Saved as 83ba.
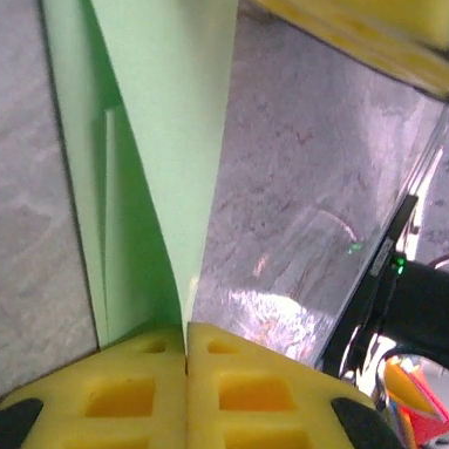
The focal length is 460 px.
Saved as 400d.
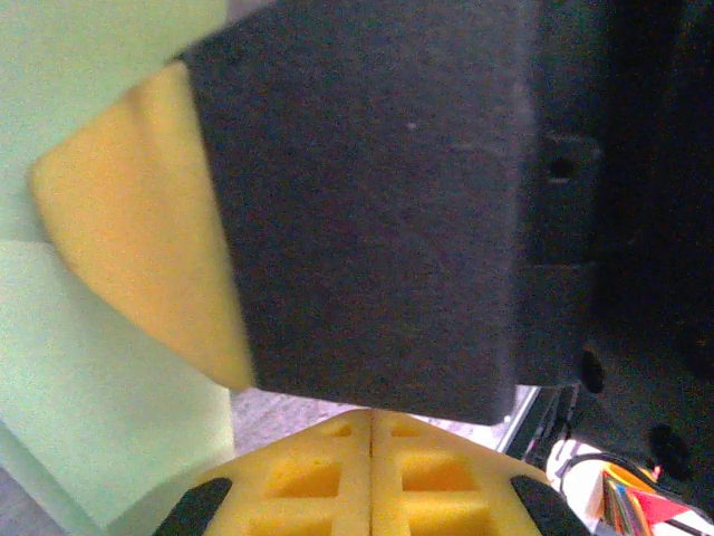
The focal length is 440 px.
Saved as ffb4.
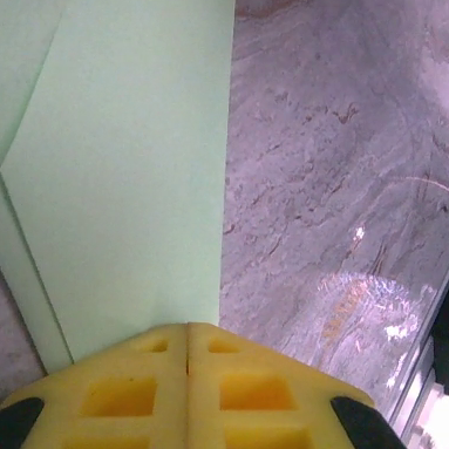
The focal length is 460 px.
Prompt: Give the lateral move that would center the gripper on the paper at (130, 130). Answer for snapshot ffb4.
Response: Left 0.009 meters.

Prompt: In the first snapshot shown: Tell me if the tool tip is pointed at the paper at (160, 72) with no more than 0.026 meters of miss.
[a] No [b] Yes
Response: a

